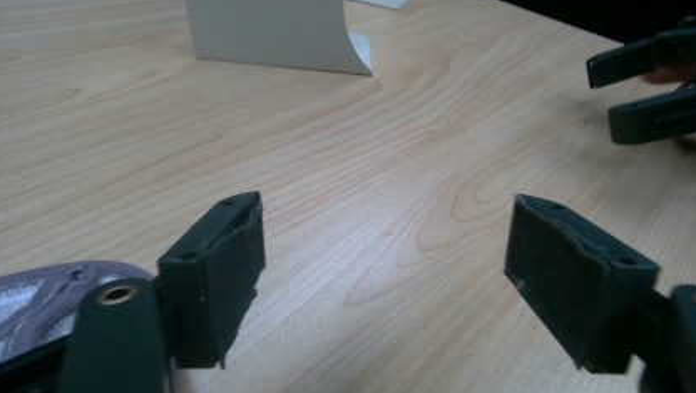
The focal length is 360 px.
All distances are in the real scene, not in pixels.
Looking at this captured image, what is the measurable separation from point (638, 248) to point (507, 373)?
4.37 inches

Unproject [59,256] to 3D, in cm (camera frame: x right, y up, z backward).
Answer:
(-11.7, -2.4, -14.6)

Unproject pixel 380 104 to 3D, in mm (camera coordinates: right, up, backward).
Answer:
(23, 65, -258)

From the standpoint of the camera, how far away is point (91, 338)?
0.180ft

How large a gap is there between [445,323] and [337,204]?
0.075m

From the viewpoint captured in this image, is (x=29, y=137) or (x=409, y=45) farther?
(x=409, y=45)

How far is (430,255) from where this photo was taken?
16.7 centimetres

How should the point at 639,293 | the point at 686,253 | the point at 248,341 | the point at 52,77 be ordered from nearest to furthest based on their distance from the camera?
the point at 639,293 < the point at 248,341 < the point at 686,253 < the point at 52,77

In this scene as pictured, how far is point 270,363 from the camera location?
126mm

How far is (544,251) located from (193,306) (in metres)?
0.075

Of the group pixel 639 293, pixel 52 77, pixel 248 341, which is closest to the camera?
pixel 639 293

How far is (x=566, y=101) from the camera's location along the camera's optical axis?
0.294 metres

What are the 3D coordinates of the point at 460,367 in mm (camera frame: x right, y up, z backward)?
(41, -62, -132)

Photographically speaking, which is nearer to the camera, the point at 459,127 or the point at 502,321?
the point at 502,321

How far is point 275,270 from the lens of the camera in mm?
153

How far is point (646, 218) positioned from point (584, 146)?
0.066 m

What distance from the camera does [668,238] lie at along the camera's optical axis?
0.627ft

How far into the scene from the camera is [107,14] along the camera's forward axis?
1.044ft

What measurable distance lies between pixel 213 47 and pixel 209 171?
0.436 ft

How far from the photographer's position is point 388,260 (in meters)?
0.163

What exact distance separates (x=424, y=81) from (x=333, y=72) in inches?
2.86

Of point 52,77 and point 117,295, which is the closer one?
point 117,295

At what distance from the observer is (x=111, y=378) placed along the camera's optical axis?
48 mm
